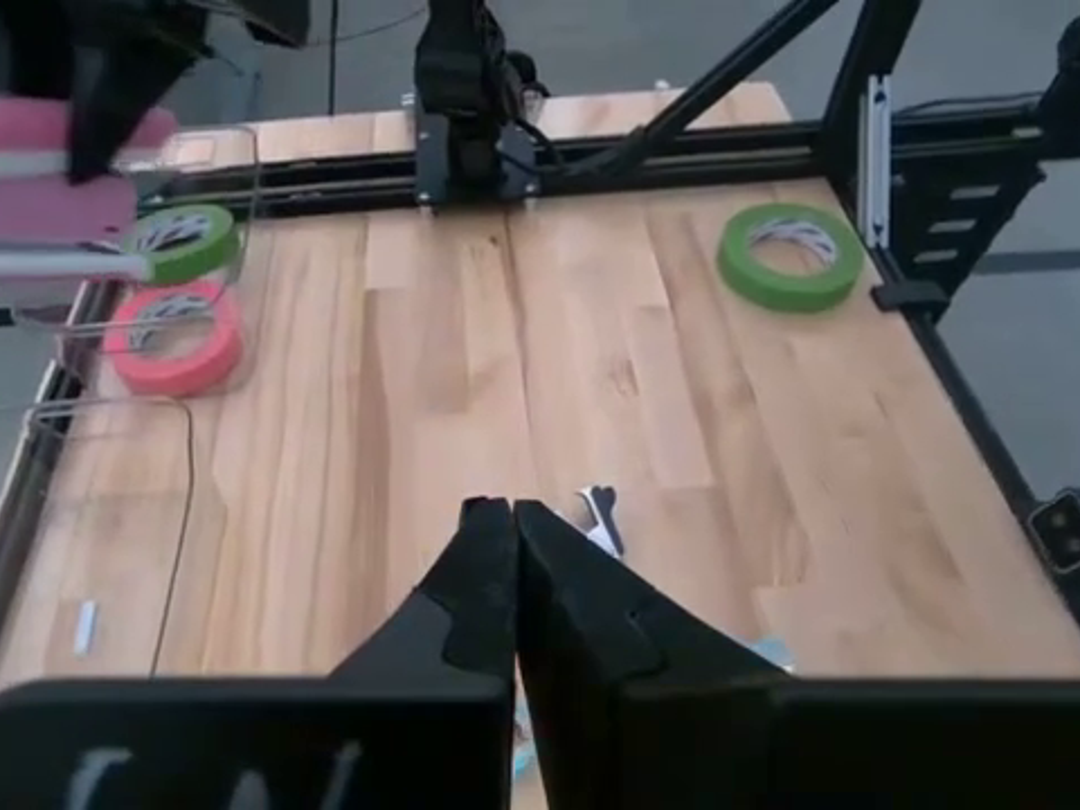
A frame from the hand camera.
Pushing the green tape roll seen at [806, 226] leftward: does that bring it nearer the image centre?
=> Yes.
Which half of the frame is the better place to drop a tool that must not touch the green tape roll, right or left?
=> Left.
